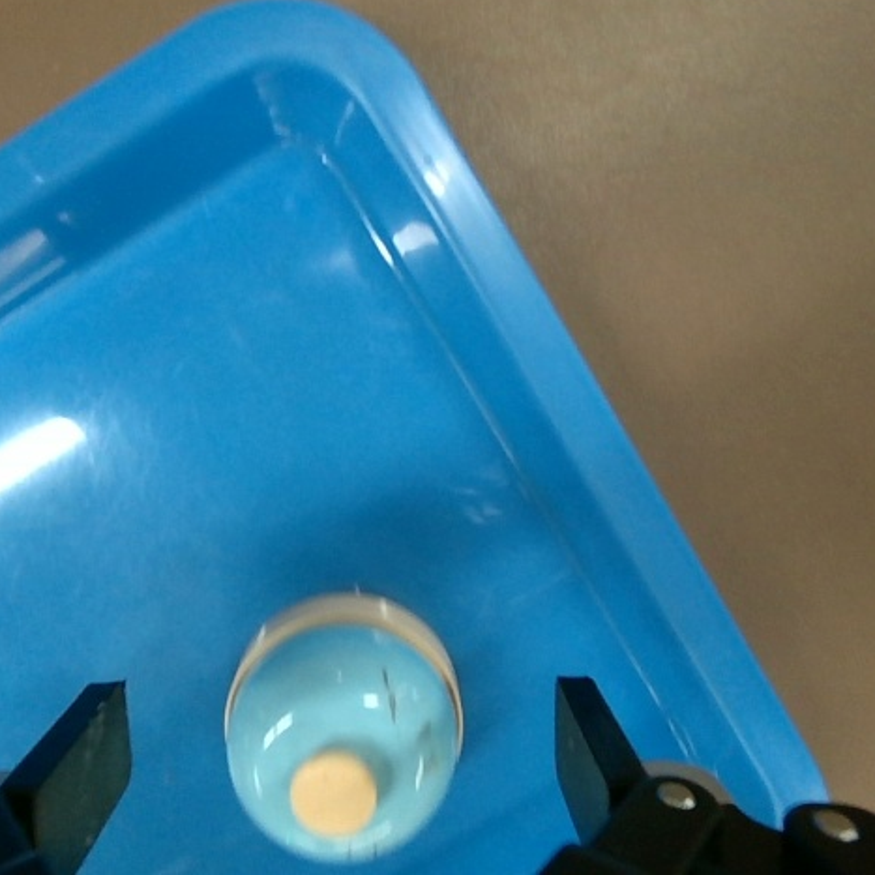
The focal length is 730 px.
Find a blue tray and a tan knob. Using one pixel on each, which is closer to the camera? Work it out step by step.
Blue tray: pixel (212, 358), depth ≈ 19.2 cm
Tan knob: pixel (334, 789), depth ≈ 17.1 cm
Comparison: 17.1 < 19.2
Answer: tan knob
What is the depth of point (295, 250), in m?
0.19
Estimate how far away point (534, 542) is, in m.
0.20
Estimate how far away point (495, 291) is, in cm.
15.9
